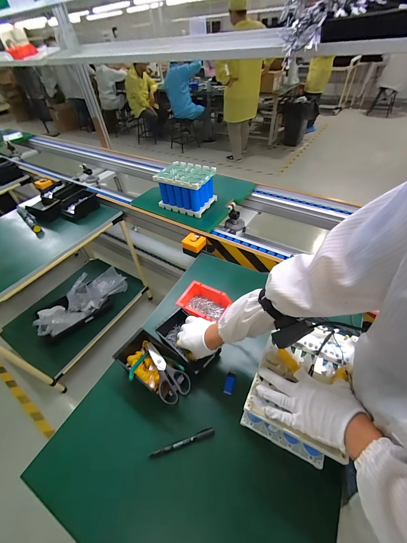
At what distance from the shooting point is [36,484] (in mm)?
492

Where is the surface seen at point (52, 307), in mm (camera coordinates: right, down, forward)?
(-1087, 260, 1644)

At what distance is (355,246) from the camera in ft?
0.969

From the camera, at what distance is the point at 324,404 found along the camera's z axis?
383mm

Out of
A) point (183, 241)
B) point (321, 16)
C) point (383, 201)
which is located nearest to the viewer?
point (383, 201)

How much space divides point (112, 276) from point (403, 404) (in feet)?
5.823

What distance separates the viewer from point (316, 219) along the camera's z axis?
1.233 metres

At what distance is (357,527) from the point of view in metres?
0.444

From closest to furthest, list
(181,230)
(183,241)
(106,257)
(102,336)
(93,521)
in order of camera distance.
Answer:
(93,521) → (183,241) → (181,230) → (102,336) → (106,257)

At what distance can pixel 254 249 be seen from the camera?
3.197 feet

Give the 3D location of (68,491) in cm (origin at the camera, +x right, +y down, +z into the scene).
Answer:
(-28.9, 47.1, 49.0)

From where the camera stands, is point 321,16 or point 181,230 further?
point 181,230

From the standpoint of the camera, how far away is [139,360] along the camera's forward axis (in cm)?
61.5

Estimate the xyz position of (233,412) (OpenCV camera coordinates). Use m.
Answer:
(0.072, 0.343, 0.558)

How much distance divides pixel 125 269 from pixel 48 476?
2372 millimetres

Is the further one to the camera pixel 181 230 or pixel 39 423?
pixel 39 423

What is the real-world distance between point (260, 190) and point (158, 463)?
1.318 metres

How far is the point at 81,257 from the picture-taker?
242.1 centimetres

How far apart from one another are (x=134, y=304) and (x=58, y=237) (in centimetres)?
75.0

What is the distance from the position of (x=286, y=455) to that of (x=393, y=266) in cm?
47.0

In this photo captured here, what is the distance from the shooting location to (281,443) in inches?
19.74

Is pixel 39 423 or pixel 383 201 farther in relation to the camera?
pixel 39 423

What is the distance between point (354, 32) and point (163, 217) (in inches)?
35.81
